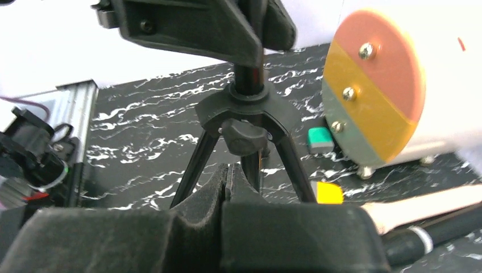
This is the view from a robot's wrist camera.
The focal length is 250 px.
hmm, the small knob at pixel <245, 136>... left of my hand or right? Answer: Right
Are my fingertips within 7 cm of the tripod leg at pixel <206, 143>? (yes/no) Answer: Yes
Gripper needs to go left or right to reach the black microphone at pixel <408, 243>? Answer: Right
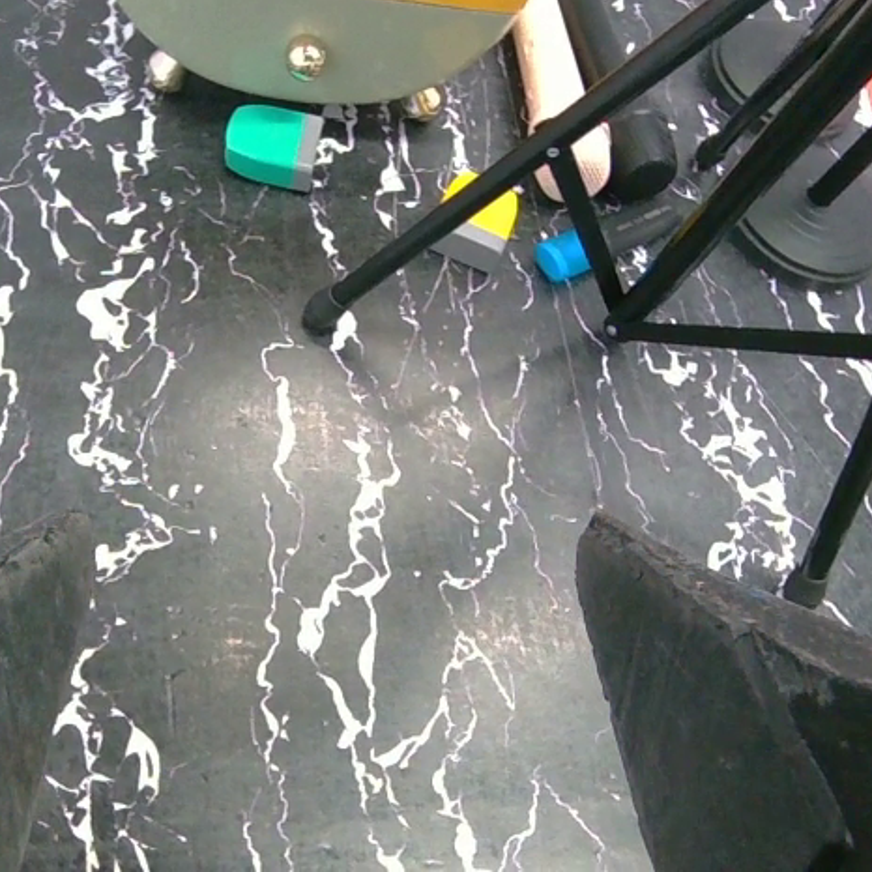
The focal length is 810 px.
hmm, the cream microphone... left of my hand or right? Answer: Right
